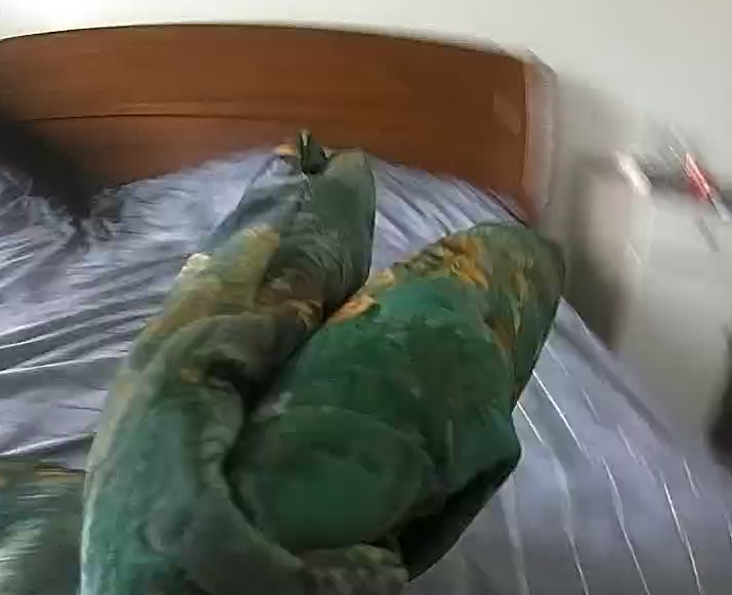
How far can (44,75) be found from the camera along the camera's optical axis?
1.674 meters

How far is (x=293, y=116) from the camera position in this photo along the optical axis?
1.743 metres

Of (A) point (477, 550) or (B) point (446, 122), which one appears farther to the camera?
(B) point (446, 122)

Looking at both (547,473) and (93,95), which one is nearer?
(547,473)

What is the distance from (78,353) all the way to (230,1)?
1509 millimetres

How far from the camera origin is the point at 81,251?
1141 mm

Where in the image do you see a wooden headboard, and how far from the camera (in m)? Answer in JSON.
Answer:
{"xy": [251, 109], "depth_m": 1.731}

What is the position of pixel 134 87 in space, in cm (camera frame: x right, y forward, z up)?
(-64.8, 170.0, 63.8)

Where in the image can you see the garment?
(291, 457)

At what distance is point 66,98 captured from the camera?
1.693 m

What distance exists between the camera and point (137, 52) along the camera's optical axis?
168.9cm

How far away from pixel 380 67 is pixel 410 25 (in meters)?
0.217

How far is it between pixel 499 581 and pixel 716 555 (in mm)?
225

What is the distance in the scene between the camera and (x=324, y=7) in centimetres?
180.3

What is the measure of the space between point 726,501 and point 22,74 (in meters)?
2.015

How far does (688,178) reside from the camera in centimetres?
182.9

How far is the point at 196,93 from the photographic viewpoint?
5.624 feet

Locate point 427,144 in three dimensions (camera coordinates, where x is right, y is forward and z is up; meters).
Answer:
(0.188, 1.784, 0.439)
